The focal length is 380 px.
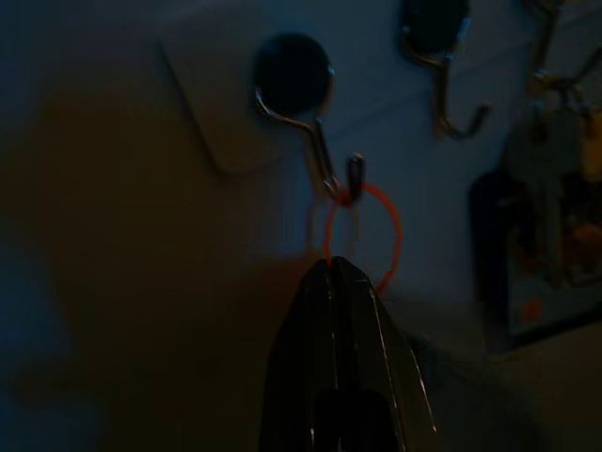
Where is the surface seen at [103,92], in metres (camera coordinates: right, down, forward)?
(-0.045, -0.031, 0.086)

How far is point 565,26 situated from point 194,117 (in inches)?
4.39

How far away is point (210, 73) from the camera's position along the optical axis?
0.09 meters

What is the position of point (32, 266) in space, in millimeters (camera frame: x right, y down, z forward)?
(-67, 10, 93)

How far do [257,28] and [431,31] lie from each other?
45 millimetres

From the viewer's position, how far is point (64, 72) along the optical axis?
8.2 cm

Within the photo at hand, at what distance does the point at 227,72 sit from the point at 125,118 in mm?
26

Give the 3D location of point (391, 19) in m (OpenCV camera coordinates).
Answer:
(0.023, -0.053, 0.096)

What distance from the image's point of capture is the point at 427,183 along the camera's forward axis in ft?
0.39

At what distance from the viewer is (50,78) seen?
0.08 meters

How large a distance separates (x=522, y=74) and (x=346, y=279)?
0.09m

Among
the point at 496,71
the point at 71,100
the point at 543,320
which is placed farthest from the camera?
the point at 543,320

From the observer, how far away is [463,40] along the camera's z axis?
0.10 m

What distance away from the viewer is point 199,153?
0.315ft

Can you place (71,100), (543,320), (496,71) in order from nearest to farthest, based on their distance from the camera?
(71,100)
(496,71)
(543,320)

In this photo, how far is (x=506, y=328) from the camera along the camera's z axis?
154mm

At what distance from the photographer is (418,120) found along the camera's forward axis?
110 mm

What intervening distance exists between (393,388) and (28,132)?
3.72 inches

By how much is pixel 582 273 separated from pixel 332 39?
0.12 m

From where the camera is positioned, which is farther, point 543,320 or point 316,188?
point 543,320

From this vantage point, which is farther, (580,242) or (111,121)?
(580,242)

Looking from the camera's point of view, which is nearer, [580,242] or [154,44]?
[154,44]

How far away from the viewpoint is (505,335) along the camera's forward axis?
0.15 metres
